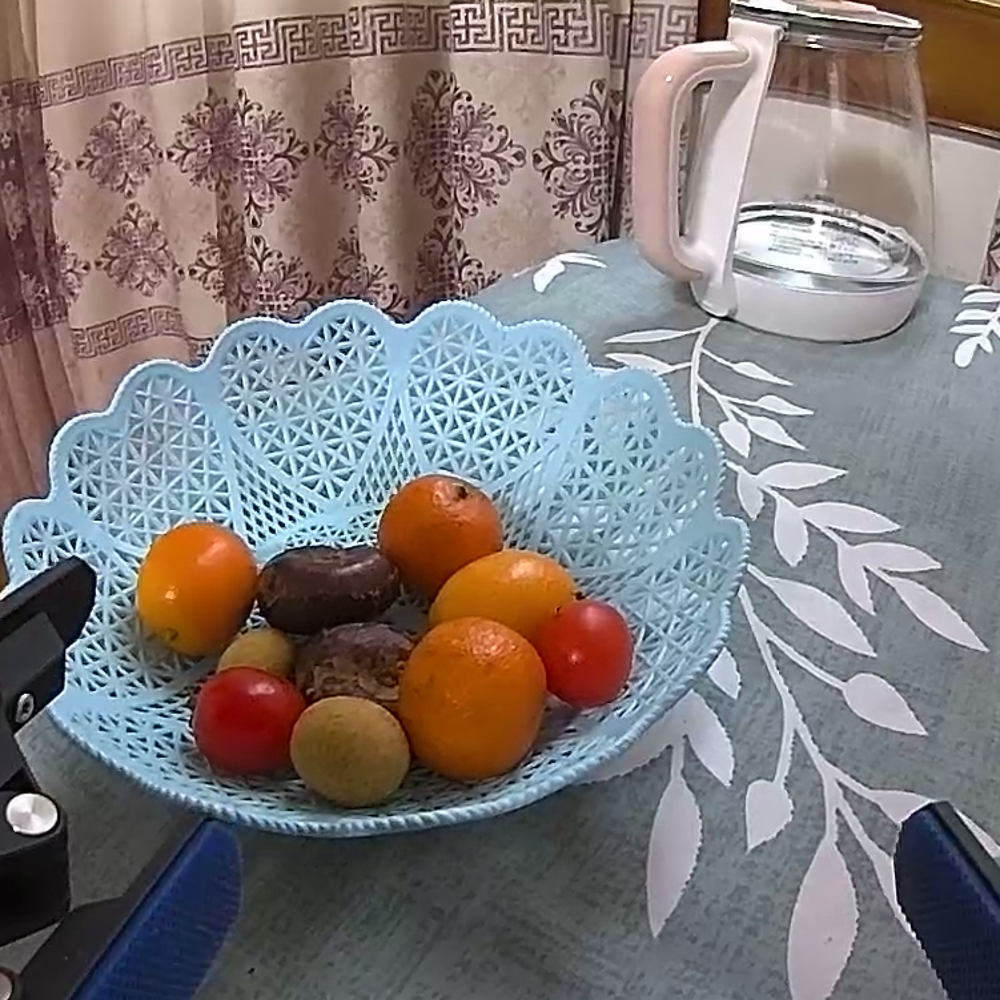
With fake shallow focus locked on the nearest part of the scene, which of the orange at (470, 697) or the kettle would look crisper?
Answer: the orange
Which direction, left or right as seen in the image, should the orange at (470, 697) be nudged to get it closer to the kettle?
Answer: right
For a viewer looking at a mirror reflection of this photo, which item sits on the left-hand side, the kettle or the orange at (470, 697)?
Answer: the kettle
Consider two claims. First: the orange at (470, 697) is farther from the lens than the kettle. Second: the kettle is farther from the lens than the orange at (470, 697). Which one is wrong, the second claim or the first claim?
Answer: the first claim
